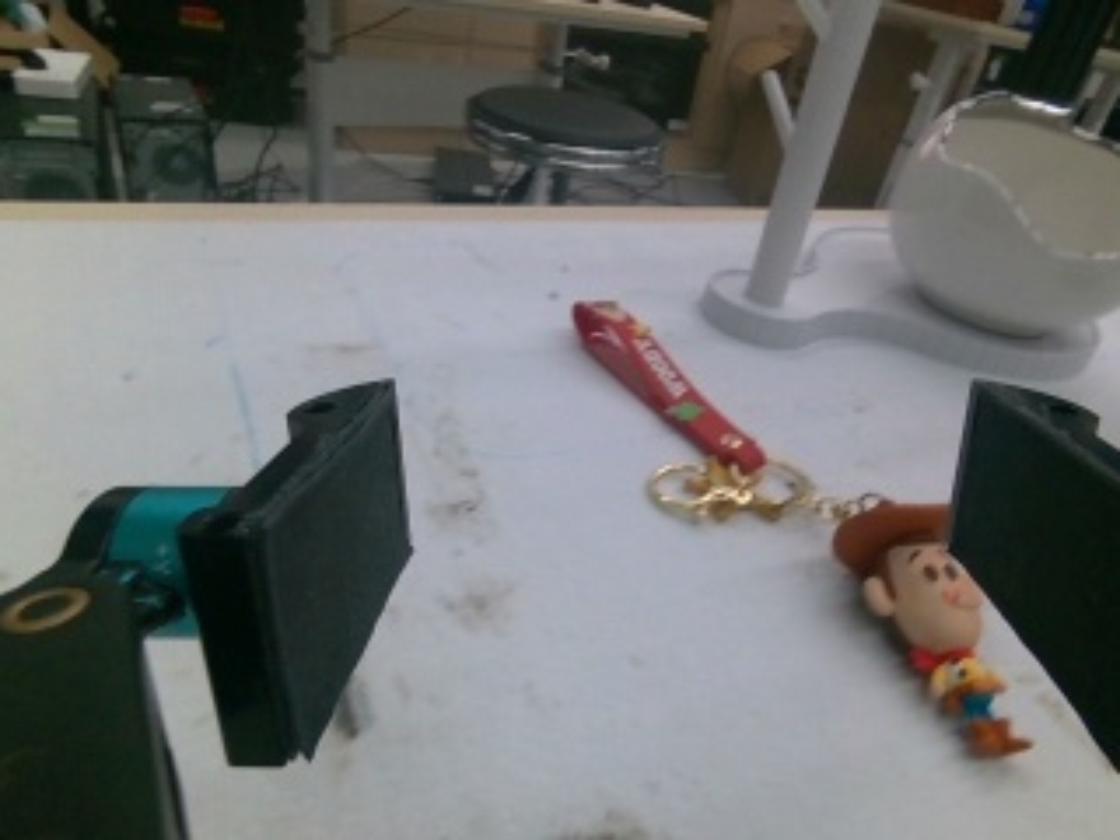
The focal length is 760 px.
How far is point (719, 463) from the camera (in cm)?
27.2
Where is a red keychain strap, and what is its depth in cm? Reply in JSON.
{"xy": [621, 341], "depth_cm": 31.1}
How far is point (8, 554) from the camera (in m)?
0.187
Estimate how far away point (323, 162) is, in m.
1.702
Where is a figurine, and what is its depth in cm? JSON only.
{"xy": [925, 593], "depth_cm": 20.6}
